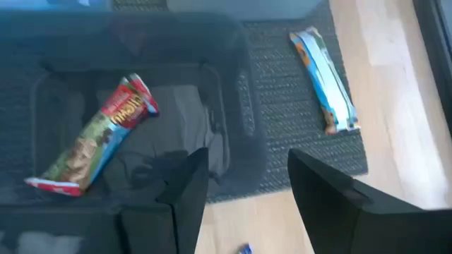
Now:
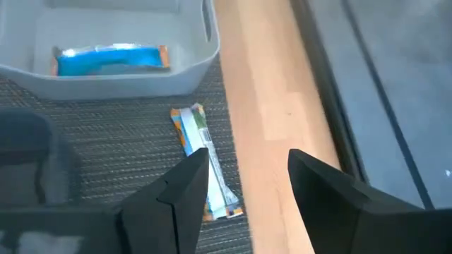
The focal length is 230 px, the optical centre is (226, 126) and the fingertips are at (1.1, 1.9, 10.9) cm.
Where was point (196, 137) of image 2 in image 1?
[320, 56]
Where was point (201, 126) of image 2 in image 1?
[322, 47]
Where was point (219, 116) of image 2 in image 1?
[330, 40]
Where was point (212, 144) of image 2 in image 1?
[333, 64]
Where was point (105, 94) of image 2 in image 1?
[242, 13]
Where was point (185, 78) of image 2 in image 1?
out of view
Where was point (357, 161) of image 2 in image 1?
out of view
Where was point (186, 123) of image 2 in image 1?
[308, 44]
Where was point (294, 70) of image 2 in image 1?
out of view
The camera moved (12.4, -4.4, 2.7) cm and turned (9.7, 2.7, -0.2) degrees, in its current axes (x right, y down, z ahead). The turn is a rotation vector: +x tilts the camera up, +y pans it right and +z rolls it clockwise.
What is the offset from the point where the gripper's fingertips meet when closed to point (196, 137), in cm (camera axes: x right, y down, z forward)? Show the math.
In image 1: (320, 56)
Lens distortion: small
Without the rotation = (320, 56) rotated by (-9.7, -2.7, 0.2) degrees = (305, 98)
Shift in x = 305 − 196 = 109 px
Pixels from centre = 305 − 226 = 79 px
Depth = (focal length × move right − pixels from centre × move ahead) ÷ shift = (230 × 12.4 − 79 × 2.7) ÷ 109 = (2852 − 213.3) ÷ 109 = 2638.7 ÷ 109 = 24.2 cm
Right of the camera = (x − centre x) × depth ÷ focal length = (196 − 226) × 24.2 ÷ 230 = -3.2 cm
Down from the camera = (y − centre y) × depth ÷ focal length = (137 − 126) × 24.2 ÷ 230 = 1.2 cm
From the fingertips = (right, down, depth) − fingertips = (-3.2, 1.2, 24.2) − (1.1, 1.9, 10.9) = (-4.3, -0.7, 13.3) cm
Would closing now pinch that exact spot? no
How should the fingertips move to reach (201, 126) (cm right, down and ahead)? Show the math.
In image 1: (322, 47)
Lens distortion: small
Without the rotation = (322, 47) rotated by (-9.7, -2.7, 0.2) degrees = (306, 90)
Shift in x = 306 − 201 = 105 px
Pixels from centre = 306 − 226 = 80 px
Depth = (focal length × move right − pixels from centre × move ahead) ÷ shift = (230 × 12.4 − 80 × 2.7) ÷ 105 = (2852 − 216) ÷ 105 = 2636 ÷ 105 = 25.1 cm
Right of the camera = (x − centre x) × depth ÷ focal length = (201 − 226) × 25.1 ÷ 230 = -2.7 cm
Down from the camera = (y − centre y) × depth ÷ focal length = (126 − 126) × 25.1 ÷ 230 = 0.0 cm
From the fingertips = (right, down, depth) − fingertips = (-2.7, 0.0, 25.1) − (1.1, 1.9, 10.9) = (-3.8, -1.9, 14.2) cm
Would closing now pinch that exact spot? no
